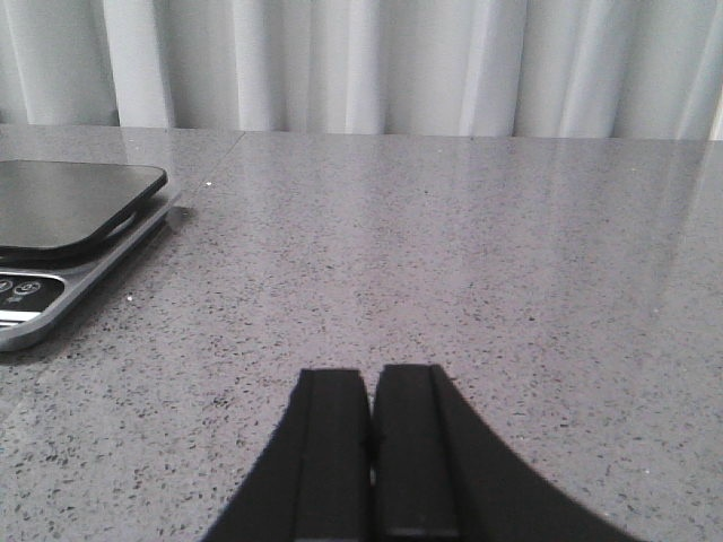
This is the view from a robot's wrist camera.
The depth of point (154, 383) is two hundred fifty-one millimetres.
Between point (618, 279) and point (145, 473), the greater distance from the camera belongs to point (618, 279).
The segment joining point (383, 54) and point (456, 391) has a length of six hundred thirteen millimetres.
